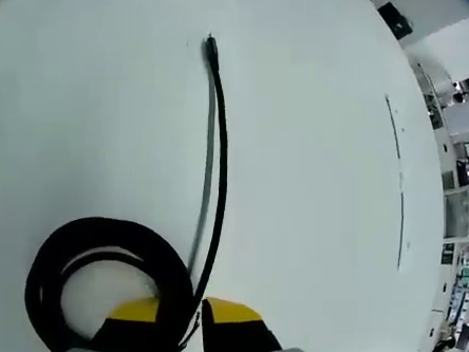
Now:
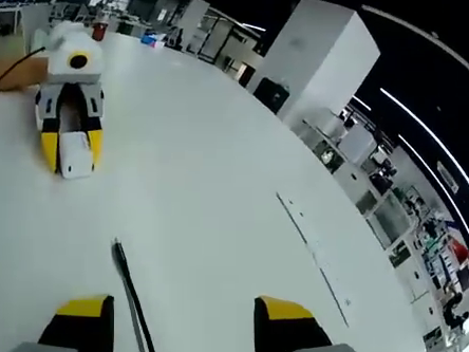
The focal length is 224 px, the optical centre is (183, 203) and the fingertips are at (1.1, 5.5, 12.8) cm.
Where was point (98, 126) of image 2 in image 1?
out of view
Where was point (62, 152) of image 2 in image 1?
out of view
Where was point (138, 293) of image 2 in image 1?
[224, 91]
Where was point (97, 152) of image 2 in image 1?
out of view
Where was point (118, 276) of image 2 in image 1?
[205, 69]
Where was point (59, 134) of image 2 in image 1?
out of view
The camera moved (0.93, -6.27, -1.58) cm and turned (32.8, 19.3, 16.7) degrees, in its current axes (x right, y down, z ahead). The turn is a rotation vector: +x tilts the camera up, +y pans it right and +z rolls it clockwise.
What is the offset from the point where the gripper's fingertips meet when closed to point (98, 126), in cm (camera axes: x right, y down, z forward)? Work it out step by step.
Same point in image 1: out of view, so can't triangulate
Depth ≈ 26.1 cm
Right of the camera ≈ -10.9 cm
Down from the camera ≈ -9.9 cm
From the fingertips = (right, down, depth) - fingertips = (-10.9, -9.9, 26.1) - (1.1, 5.5, 12.8) = (-12.0, -15.4, 13.3) cm
Between the fingers? no
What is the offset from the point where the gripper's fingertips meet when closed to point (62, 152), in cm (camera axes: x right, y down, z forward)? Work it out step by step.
Same point in image 1: out of view, so can't triangulate
Depth ≈ 22.2 cm
Right of the camera ≈ -13.7 cm
Down from the camera ≈ -5.7 cm
From the fingertips = (right, down, depth) - fingertips = (-13.7, -5.7, 22.2) - (1.1, 5.5, 12.8) = (-14.8, -11.2, 9.4) cm
Between the fingers? no
